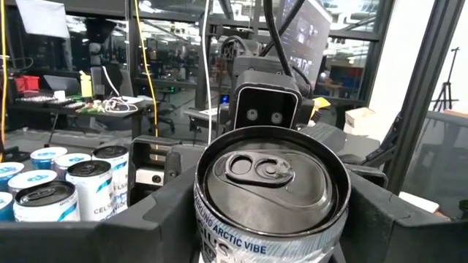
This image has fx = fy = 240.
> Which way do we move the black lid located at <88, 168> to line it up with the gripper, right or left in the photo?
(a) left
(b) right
(b) right
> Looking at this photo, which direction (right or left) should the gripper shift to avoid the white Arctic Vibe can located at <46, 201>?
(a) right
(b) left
(a) right
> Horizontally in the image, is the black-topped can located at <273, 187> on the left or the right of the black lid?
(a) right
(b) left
(a) right
